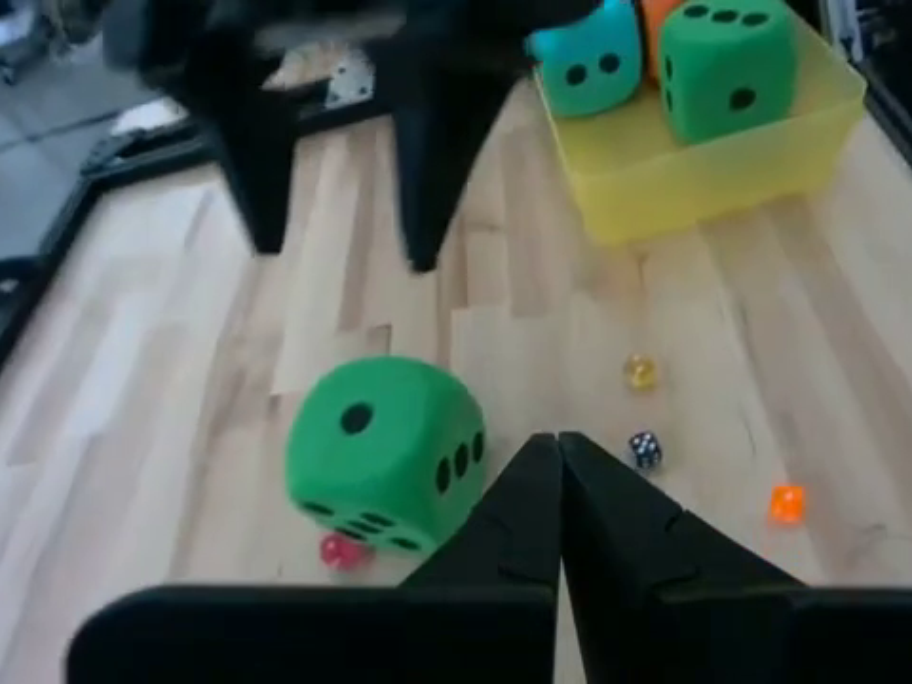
Input: sideways move needed to align with the translucent yellow bin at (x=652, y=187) in inches? Reply in plain English.
Output: Just about 3.3 in to the right.
Input: What is the fingertip distance to the orange-red die at (x=787, y=506) in inches? Reply in plain English.
Output: About 8.8 in.
Input: Along the approach direction, how far must the gripper still advance to reach the translucent yellow bin in inches? Reply in plain English.
Output: Something like 12.2 in.
